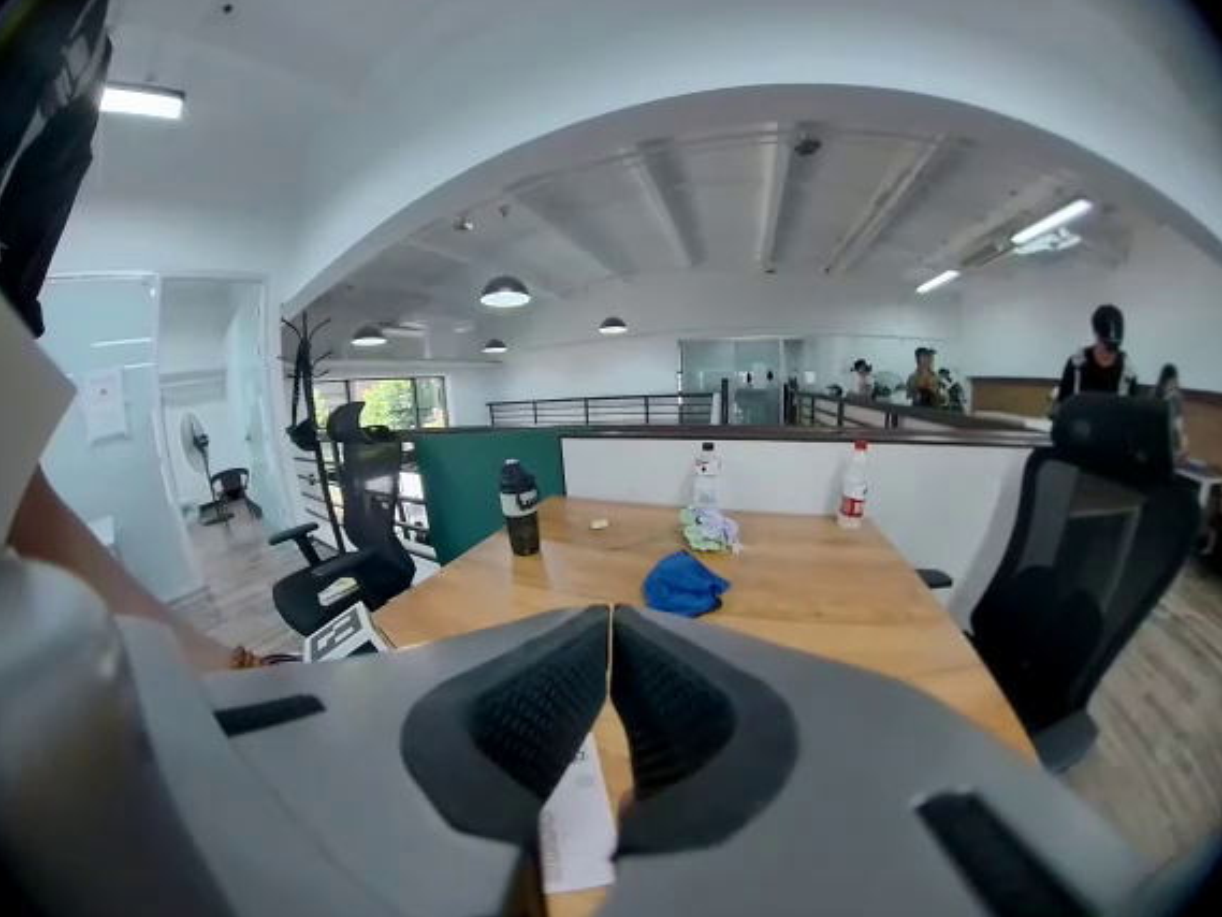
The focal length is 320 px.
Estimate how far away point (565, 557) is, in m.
0.70
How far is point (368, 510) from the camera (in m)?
1.22
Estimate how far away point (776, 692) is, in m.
0.06
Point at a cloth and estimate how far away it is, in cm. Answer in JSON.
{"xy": [679, 585], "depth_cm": 51.3}
